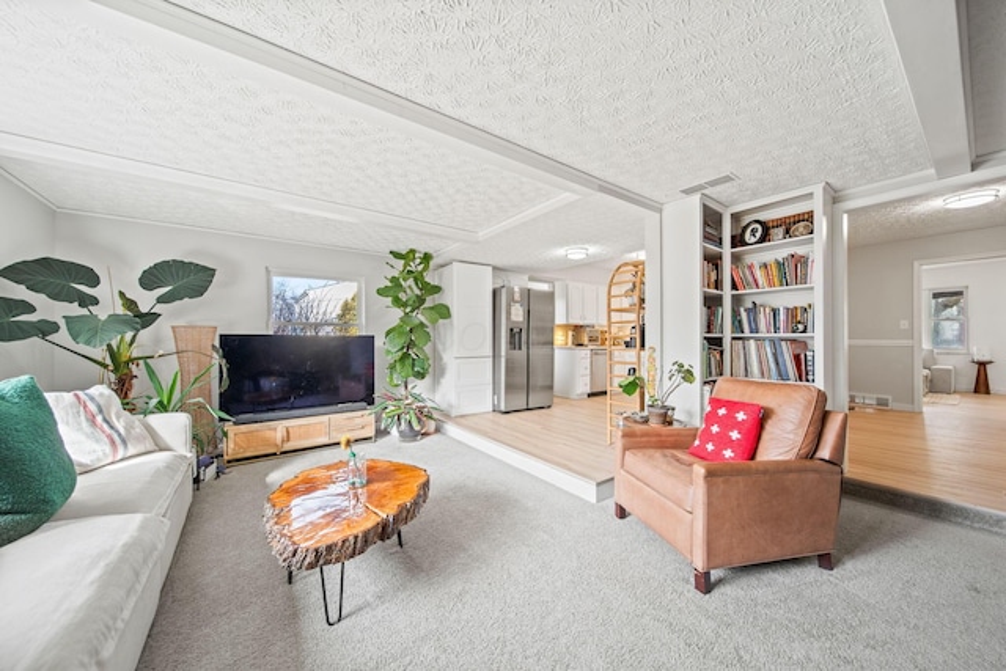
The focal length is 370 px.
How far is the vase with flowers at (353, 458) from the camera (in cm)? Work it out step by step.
Opposite edges: (348, 435), (358, 488)
Physical size ≈ 29.0 cm
Apparent size = √((358 - 348)² + (488 - 435)²) = 54 px
Distance from the camera = focal length · physical size / apparent size = 370 · 29.0 / 54 = 198.7 cm
